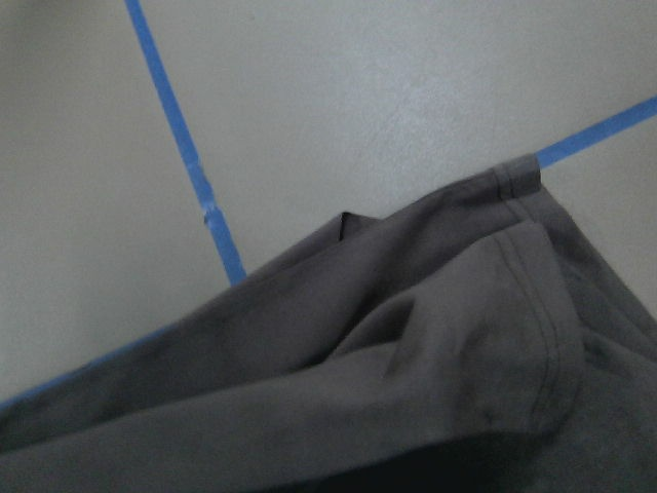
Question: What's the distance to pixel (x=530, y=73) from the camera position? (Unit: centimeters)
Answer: 26.9 centimeters.

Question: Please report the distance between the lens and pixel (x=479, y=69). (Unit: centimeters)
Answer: 27.6 centimeters.

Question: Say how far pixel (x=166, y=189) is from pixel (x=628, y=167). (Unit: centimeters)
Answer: 25.0 centimeters.

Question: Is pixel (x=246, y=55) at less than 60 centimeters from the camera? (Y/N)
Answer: Y.

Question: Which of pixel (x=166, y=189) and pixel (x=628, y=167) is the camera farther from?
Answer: Pixel (x=166, y=189).

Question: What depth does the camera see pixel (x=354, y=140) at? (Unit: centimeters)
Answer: 27.2 centimeters.

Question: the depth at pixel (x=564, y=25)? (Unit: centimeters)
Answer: 27.8 centimeters.

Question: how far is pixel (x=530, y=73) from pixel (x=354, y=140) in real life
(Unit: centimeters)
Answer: 10.6 centimeters.

